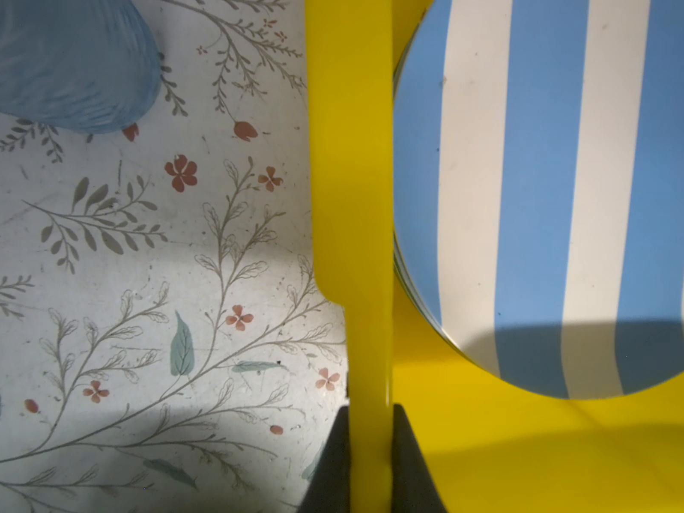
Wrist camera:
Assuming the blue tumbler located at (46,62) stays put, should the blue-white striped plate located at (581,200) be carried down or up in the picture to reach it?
Up
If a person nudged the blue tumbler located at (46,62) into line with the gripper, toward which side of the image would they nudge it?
Right
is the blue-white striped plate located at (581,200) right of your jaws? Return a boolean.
True
